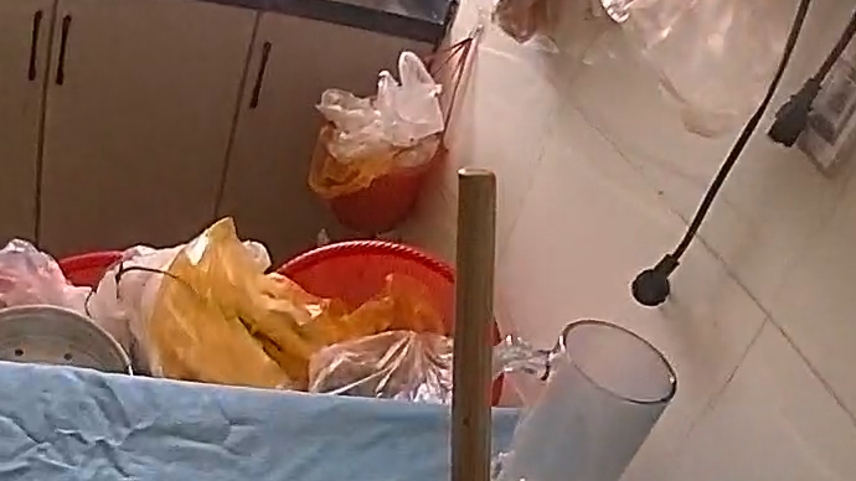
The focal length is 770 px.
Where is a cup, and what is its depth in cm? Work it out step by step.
Location: (610, 384)
Opposite edges: (535, 405), (629, 464)
Size in the image = √((629 − 535)² + (464 − 405)²) = 111 px
Real size ≈ 7.3 cm
Depth = focal length × real size / size in the image = 770 × 7.3 / 111 = 50.6 cm
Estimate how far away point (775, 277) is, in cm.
59.5
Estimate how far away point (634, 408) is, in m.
0.44
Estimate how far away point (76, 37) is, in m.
1.14
